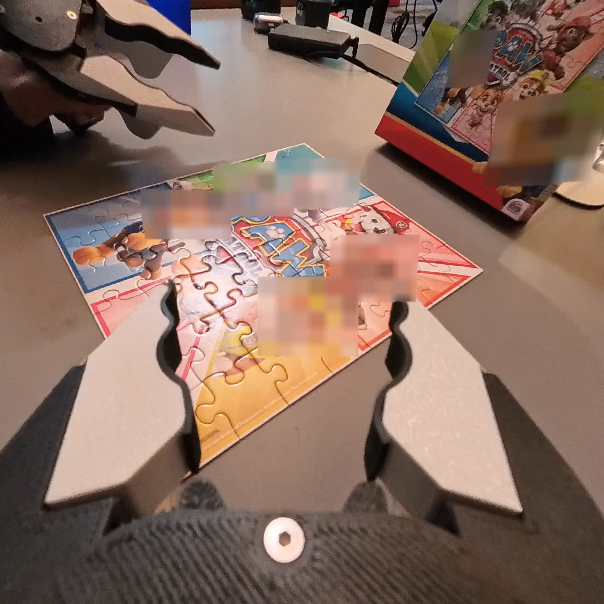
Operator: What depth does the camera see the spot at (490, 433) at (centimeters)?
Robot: 7.1 cm
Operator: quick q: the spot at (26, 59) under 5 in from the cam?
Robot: nope
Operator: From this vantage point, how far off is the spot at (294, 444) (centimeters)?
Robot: 16.8 cm
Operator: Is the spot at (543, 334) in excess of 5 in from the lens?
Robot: yep
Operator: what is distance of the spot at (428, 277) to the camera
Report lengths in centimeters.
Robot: 26.2 cm
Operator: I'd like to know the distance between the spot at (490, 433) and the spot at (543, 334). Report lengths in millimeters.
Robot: 213 mm
